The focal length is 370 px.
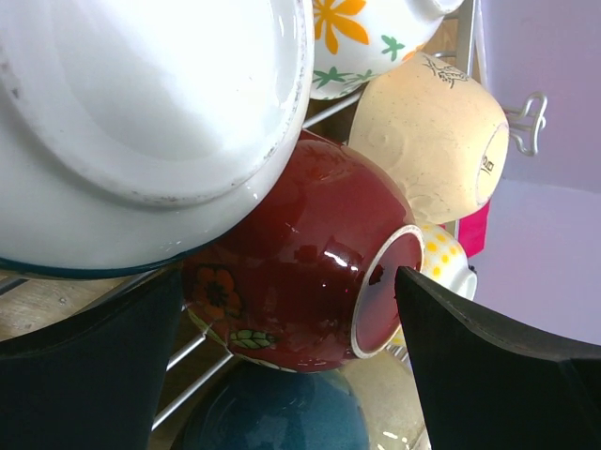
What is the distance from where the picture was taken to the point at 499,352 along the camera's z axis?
6.7 centimetres

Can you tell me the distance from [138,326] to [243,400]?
85 mm

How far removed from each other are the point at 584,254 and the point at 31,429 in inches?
26.23

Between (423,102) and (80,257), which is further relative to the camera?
(423,102)

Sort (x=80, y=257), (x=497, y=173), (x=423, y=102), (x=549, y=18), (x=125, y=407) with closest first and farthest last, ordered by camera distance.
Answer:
(x=80, y=257) < (x=125, y=407) < (x=423, y=102) < (x=497, y=173) < (x=549, y=18)

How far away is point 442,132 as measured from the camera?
0.617ft

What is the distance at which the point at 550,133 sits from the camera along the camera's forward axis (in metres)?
0.516

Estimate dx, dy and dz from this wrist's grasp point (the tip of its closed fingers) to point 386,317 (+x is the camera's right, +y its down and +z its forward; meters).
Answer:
(0.040, 0.017, 0.002)

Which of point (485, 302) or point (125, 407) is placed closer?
point (125, 407)

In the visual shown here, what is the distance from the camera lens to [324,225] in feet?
0.411

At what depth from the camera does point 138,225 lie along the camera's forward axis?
0.070 meters

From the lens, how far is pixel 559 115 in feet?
1.585

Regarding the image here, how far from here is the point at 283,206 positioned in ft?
0.410

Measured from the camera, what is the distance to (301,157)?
0.135 metres

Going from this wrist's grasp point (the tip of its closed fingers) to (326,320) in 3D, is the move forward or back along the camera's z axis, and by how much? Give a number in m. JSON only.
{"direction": "back", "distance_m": 0.022}

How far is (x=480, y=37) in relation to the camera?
428 mm

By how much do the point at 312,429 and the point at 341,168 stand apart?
12.0 cm

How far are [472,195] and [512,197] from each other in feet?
1.675

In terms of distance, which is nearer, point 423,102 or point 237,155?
point 237,155

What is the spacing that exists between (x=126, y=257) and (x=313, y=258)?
6.3 centimetres

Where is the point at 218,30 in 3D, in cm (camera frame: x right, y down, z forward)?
(-1.5, -3.4, 6.3)

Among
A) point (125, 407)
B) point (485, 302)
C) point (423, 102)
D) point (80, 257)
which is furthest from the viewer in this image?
point (485, 302)

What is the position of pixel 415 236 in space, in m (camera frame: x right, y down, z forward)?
(0.046, 0.004, 0.151)

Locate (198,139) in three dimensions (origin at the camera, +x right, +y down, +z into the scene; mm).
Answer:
(-19, -16, 67)

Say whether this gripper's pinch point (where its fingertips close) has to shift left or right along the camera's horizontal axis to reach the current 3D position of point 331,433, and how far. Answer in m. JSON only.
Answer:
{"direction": "right", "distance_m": 0.020}

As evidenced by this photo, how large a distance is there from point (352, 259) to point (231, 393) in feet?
0.328

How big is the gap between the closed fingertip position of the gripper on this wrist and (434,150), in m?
0.103
